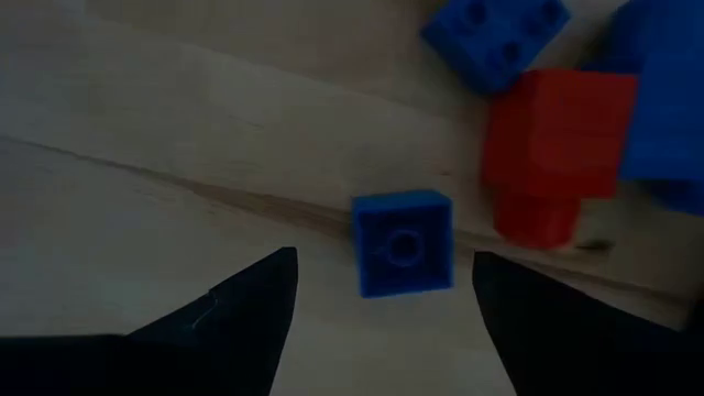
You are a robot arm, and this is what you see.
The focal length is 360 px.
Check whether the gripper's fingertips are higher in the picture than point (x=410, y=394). yes
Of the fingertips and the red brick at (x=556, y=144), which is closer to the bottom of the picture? the fingertips
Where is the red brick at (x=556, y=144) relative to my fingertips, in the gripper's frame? 5.2 cm to the right / 3.3 cm up / 1.4 cm forward
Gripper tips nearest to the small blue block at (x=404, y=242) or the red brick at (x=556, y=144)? the small blue block
